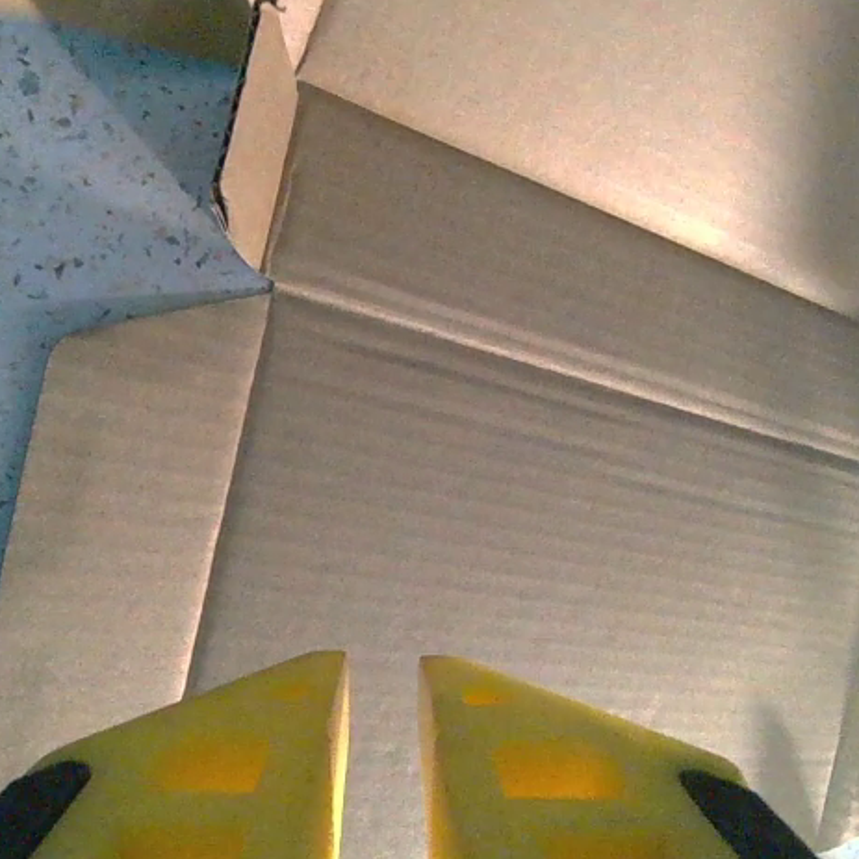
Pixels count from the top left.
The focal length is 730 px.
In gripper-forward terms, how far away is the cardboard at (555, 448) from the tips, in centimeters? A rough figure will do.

About 13 cm.

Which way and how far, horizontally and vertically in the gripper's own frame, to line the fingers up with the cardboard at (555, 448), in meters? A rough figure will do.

To line the gripper up with the cardboard at (555, 448) in its own frame, it should move 0.05 m right and 0.03 m down.

